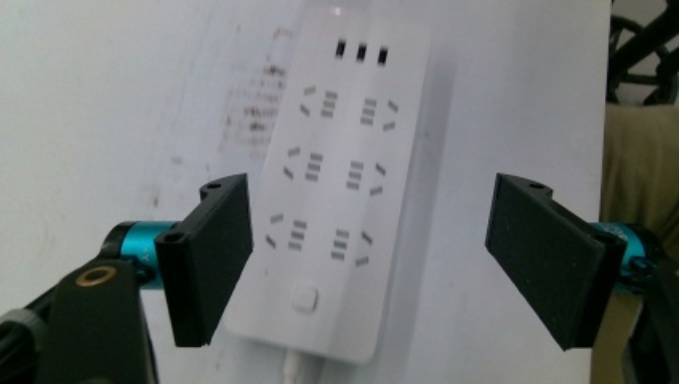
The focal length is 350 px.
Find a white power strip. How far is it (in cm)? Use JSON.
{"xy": [308, 300], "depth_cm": 19.4}
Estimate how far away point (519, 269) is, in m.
0.095
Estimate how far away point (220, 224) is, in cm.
8.6
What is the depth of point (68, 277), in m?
0.066
